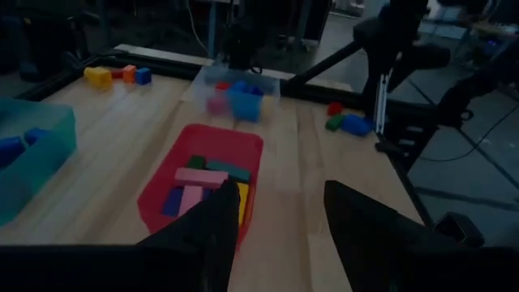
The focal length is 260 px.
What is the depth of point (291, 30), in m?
3.25
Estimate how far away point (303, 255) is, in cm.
33.9
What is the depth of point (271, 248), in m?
0.34
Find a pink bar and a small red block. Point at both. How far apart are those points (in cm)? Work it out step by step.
Pink bar: pixel (206, 178), depth: about 37.3 cm
Small red block: pixel (336, 105), depth: about 67.1 cm
Offset across the image: about 30.9 cm
Depth offset = 67.1 - 37.3 = 29.8 cm
Straight-line distance = sqrt(offset across the image^2 + depth offset^2) = sqrt(30.9^2 + 29.8^2) = 42.9 cm
